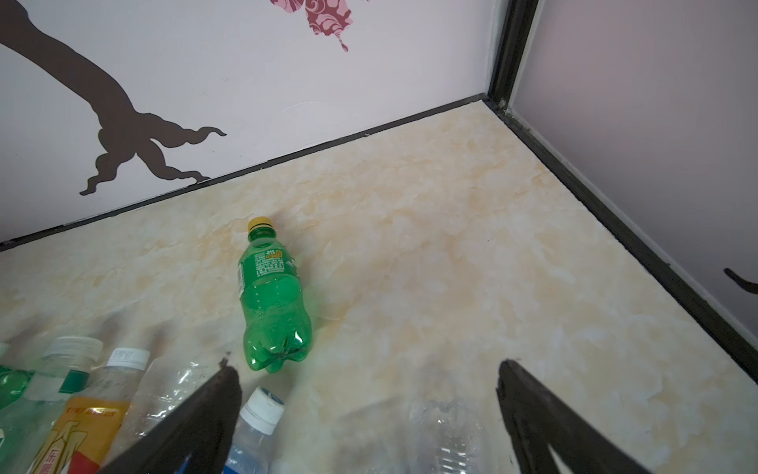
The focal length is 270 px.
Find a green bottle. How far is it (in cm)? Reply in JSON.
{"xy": [272, 295], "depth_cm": 25.3}
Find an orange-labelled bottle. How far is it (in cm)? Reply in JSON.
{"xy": [82, 431], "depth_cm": 21.1}
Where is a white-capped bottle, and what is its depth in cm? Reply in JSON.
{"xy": [263, 410], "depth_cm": 21.3}
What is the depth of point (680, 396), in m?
0.21
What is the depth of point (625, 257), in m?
0.28
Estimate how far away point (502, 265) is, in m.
0.29
